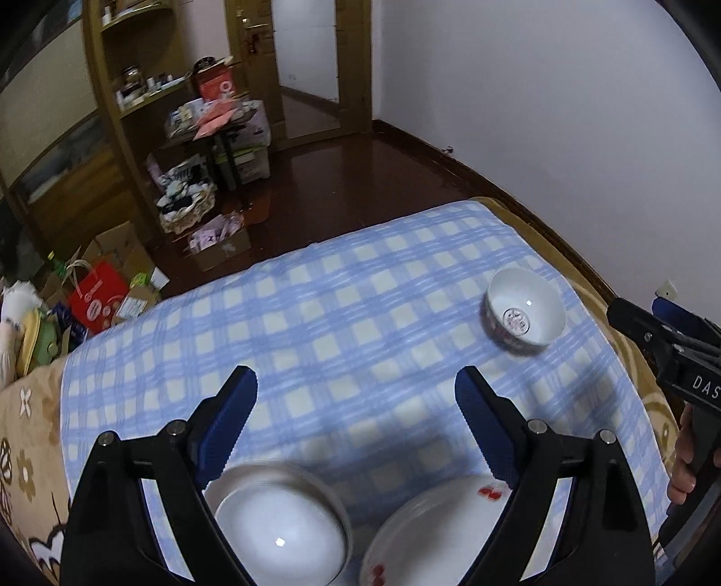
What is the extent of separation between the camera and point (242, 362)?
1.000ft

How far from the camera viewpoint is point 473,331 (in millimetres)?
319

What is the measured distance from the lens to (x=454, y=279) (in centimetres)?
36.6

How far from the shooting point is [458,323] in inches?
12.83

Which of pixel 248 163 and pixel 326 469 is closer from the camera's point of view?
pixel 326 469

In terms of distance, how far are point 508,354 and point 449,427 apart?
0.392 ft

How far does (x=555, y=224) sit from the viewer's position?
985 mm

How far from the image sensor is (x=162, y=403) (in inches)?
10.47

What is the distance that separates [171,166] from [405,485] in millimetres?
1533

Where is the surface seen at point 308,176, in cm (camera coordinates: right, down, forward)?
(-27.4, -65.4, 144.9)

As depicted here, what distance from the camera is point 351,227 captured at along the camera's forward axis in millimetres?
1163

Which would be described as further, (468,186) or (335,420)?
(468,186)

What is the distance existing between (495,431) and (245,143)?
149.0cm

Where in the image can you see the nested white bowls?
[280,532]

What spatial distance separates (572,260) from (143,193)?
1902 millimetres

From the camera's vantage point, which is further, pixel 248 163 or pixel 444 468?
pixel 248 163

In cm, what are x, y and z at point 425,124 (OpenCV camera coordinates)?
(42.4, -104.2, 145.2)

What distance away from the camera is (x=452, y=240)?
416mm

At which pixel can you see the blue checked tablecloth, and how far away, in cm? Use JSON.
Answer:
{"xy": [343, 334], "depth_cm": 33.0}
